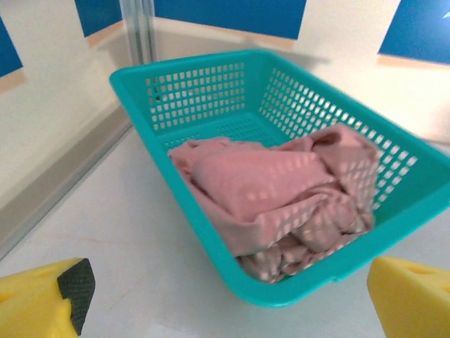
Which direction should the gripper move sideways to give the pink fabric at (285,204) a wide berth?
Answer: left
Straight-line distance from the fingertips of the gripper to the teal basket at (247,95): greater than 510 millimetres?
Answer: no
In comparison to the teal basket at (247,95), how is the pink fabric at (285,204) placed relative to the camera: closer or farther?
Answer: closer
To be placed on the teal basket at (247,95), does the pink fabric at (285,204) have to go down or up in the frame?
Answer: up
